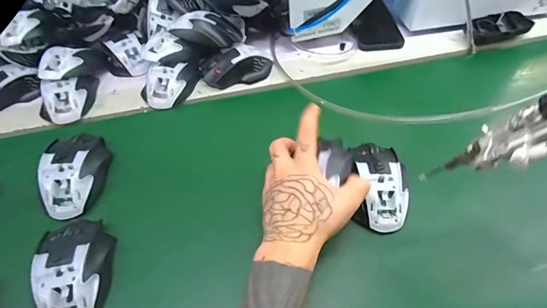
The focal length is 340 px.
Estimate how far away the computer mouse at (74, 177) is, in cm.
42.4
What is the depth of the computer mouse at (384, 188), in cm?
40.8
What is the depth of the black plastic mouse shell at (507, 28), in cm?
59.6
